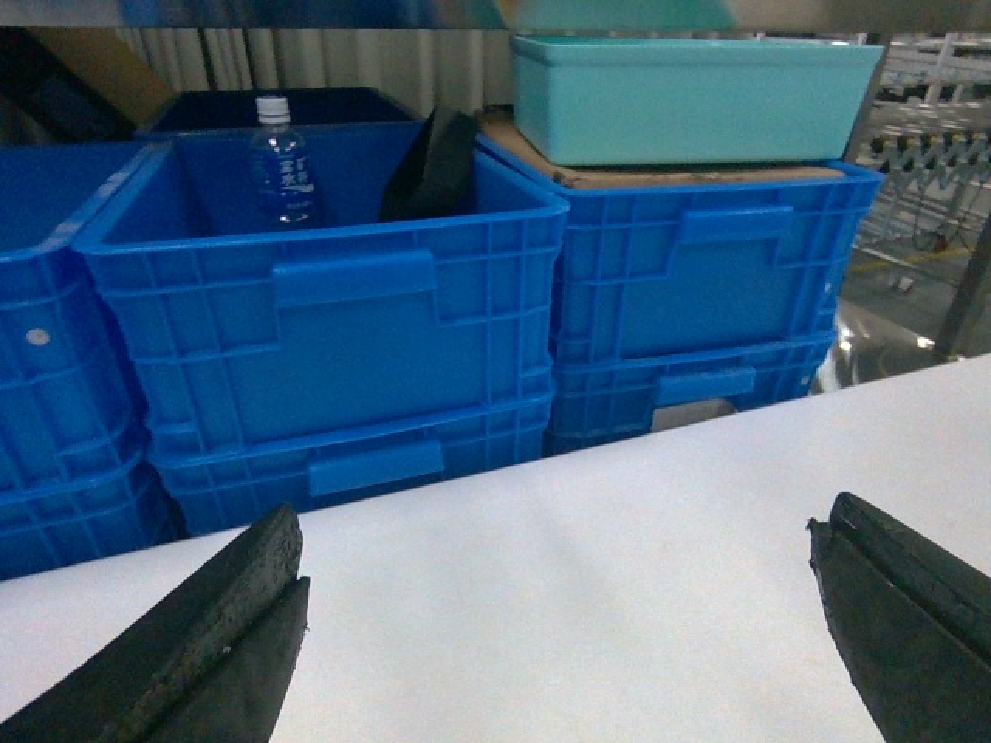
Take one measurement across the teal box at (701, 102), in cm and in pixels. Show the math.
Physical span ≈ 33.5 cm
Opposite edges: (516, 100), (859, 105)
Span in pixels = sqrt((859 - 516)^2 + (105 - 100)^2) = 343 px
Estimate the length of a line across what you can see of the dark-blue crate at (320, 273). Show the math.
Physical span ≈ 29.5 cm
Opposite edges: (114, 310), (561, 231)
Span in pixels = sqrt((561 - 114)^2 + (310 - 231)^2) = 454 px
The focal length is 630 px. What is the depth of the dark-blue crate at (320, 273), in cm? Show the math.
Depth = focal length * physical span / span in pixels = 630 * 29.5 / 454 = 40.9 cm
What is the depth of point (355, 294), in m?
0.406
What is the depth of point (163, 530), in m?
0.481
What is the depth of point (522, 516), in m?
0.469
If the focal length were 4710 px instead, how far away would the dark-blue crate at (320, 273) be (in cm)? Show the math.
Depth = focal length * physical span / span in pixels = 4710 * 29.5 / 454 = 306.0 cm
